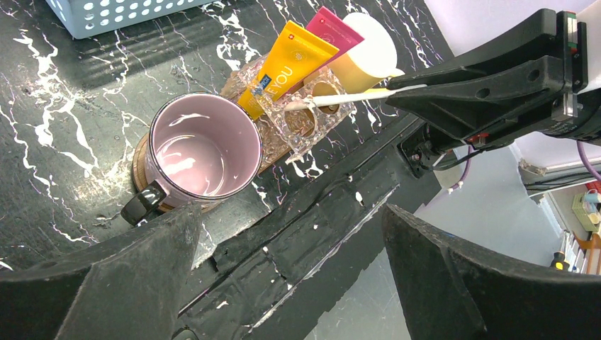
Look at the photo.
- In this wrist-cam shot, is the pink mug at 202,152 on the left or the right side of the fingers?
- Relative to my fingers, the pink mug at 202,152 is on my left.
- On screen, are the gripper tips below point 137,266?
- No.
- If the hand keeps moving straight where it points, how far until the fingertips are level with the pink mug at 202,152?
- Counting only the direction the gripper points, the pink mug at 202,152 is ahead of the jaw tips by 5.2 in.
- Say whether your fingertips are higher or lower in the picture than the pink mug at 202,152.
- In the picture, the fingertips appear lower than the pink mug at 202,152.
